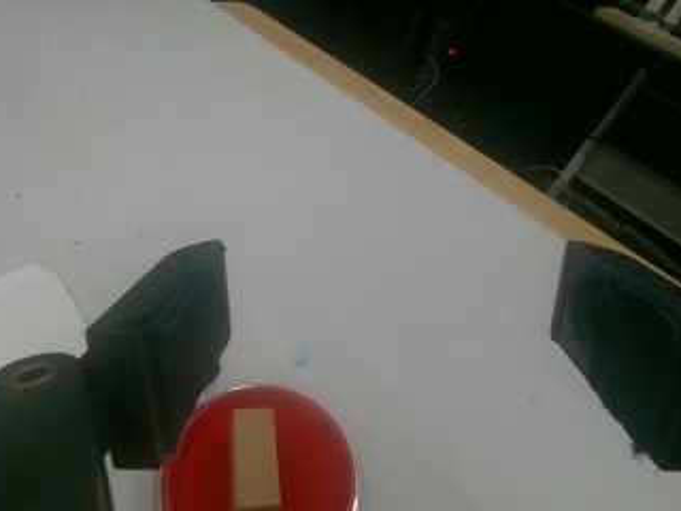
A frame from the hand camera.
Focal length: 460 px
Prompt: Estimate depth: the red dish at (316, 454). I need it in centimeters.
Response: Somewhere near 19.5 cm.

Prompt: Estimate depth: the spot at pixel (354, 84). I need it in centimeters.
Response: About 54.2 cm from the camera.

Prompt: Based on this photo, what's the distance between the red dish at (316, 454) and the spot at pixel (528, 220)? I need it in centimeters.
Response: My estimate is 29.9 cm.

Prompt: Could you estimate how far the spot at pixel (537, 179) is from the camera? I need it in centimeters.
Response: About 170.9 cm from the camera.

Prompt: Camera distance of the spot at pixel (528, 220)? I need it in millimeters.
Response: 406 mm from the camera.

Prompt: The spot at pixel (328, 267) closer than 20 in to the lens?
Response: yes

